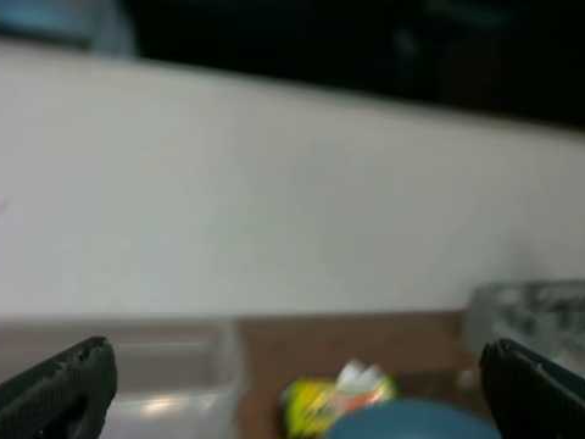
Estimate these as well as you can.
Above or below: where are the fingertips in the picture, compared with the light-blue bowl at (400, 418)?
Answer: above
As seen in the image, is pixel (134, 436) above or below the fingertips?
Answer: below
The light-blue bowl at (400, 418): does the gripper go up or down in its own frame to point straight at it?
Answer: down
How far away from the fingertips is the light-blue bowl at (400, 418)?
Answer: 0.350 meters
